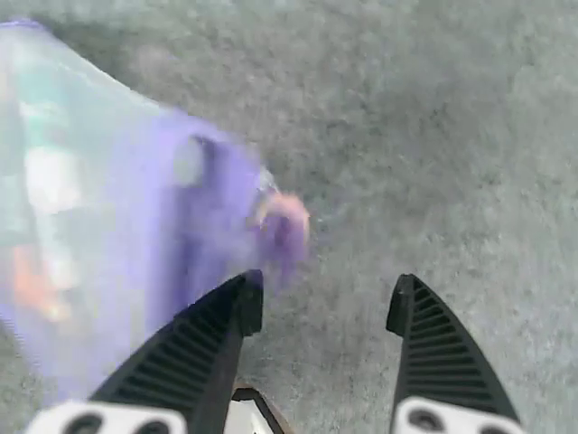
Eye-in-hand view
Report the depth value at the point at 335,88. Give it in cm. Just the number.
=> 24.8
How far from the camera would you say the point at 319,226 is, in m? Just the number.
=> 0.257
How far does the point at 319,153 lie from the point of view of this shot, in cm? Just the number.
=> 25.2
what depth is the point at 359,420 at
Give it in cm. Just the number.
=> 27.5
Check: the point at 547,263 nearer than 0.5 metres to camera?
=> Yes.
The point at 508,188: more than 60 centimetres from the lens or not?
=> No.
